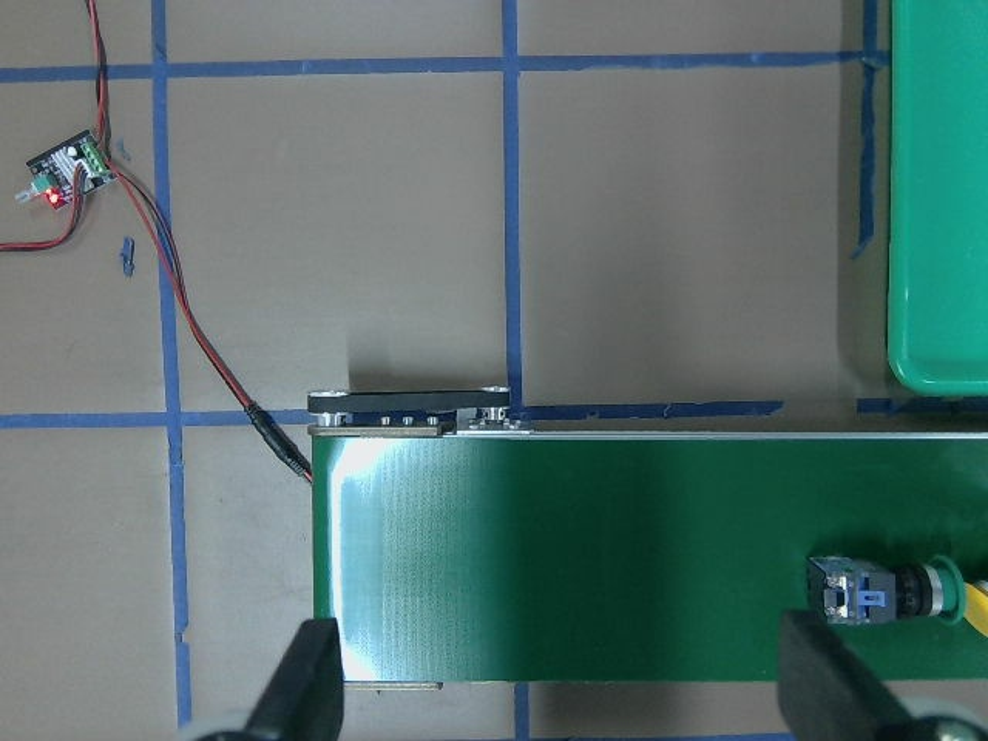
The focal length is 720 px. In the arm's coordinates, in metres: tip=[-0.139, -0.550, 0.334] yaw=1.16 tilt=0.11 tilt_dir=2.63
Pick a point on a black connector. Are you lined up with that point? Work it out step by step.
Black connector: pixel (286, 451)
Going straight down, the gripper lands at: (518, 466)
Gap right in the picture ≈ -0.158 m
Gap up in the picture ≈ 0.003 m
Picture right, in the arm's axes = (cos(yaw), sin(yaw)) = (cos(1.16), sin(1.16)) = (0.399, 0.917)
Picture up, in the arm's axes = (-sin(yaw), cos(yaw)) = (-0.917, 0.399)
Move = gap right · picture right + gap up · picture up = -0.158 · (0.399, 0.917) + 0.003 · (-0.917, 0.399) = (-0.066, -0.144) m
Target = tip + move = (-0.139, -0.550) + (-0.066, -0.144) = (-0.205, -0.694) m
Length of the move = √((-0.066)² + (-0.144)²) = 0.158 m
Lined up (within 0.02 m)? 0.158 ≥ 0.02, so no
